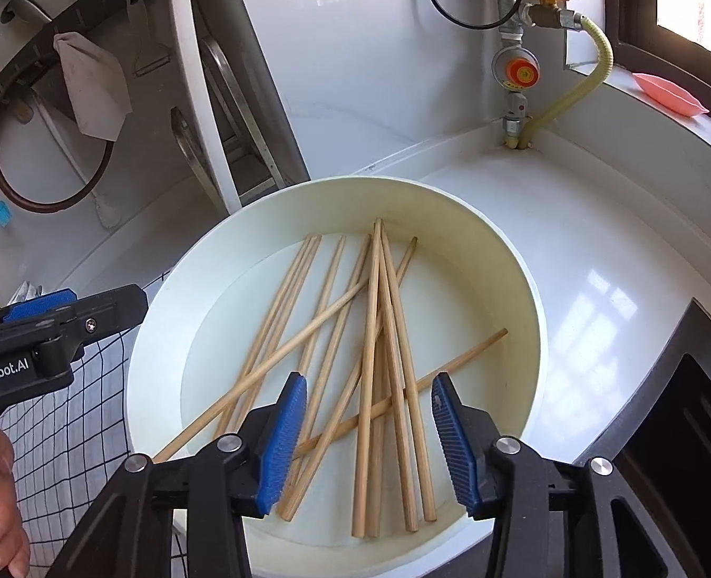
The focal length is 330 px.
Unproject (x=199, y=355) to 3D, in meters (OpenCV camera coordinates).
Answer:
(-0.131, 0.054, 0.245)

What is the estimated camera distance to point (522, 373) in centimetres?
15.2

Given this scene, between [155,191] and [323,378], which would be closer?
[323,378]

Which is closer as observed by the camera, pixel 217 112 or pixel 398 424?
pixel 398 424

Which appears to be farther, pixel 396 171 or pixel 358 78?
pixel 396 171

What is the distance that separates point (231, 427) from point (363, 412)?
9.6cm

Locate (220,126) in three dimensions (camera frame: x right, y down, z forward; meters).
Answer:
(-0.216, -0.260, 0.437)

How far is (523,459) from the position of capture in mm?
64

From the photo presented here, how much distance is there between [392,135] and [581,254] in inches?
8.78

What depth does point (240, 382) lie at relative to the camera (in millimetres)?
211

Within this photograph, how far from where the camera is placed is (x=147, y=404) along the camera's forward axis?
18.6cm

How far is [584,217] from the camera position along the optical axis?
10.41 inches

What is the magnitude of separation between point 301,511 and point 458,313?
0.543ft

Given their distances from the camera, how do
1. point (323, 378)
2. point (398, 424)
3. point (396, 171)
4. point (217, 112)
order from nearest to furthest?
point (398, 424) < point (323, 378) < point (396, 171) < point (217, 112)

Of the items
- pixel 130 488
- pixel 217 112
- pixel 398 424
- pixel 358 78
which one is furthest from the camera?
pixel 217 112

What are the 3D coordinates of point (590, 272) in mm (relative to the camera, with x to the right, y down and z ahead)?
(205, -17, 229)

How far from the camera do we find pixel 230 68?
218mm

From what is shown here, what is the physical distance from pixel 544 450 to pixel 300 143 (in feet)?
1.029

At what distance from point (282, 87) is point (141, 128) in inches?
11.14

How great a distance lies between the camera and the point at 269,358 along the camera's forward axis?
0.717 ft

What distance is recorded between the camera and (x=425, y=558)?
142 millimetres

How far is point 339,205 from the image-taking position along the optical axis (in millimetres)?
269

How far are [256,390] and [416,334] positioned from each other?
0.119 m
